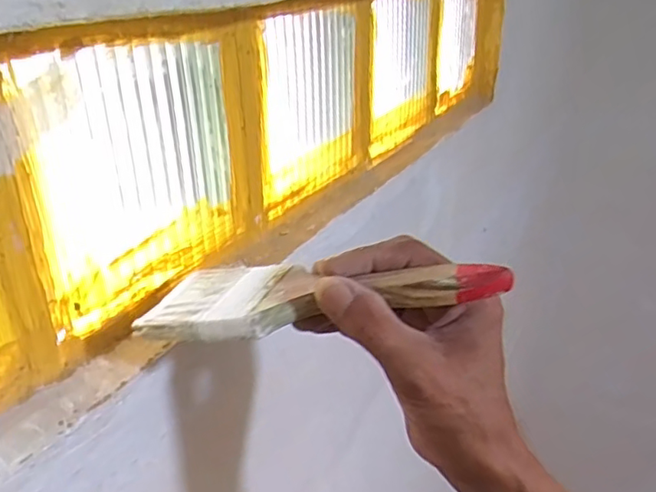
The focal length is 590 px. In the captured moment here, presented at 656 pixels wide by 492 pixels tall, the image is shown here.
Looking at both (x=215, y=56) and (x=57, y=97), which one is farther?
(x=215, y=56)

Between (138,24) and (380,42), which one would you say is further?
(380,42)

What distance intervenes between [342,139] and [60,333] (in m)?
0.326

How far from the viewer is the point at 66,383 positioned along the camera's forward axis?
0.318 meters

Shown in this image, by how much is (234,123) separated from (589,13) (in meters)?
0.625

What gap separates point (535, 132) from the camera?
1.029m

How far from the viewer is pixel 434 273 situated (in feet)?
0.924

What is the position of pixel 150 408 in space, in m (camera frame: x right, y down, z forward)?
(-0.104, 0.095, 0.346)

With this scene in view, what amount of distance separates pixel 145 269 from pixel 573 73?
73.7 centimetres

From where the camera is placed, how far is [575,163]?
0.939 m

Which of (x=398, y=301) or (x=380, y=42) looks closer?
(x=398, y=301)

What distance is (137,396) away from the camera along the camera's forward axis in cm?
33.3

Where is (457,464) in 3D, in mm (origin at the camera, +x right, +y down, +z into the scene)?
(64, 107, 291)

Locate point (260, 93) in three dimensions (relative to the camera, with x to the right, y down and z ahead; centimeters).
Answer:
(-5.0, -11.2, 43.5)

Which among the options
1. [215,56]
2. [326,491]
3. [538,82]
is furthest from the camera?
[326,491]

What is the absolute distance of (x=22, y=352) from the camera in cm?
30.3

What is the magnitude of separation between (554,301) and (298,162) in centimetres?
87.7

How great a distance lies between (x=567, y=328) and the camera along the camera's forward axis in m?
1.212

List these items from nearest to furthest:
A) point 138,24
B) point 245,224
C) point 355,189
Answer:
point 138,24, point 245,224, point 355,189

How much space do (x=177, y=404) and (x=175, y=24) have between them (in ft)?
0.762

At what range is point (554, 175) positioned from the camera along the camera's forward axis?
1.027 metres

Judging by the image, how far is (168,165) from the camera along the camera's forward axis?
1.202ft

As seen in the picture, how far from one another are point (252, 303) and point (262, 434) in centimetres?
185.7
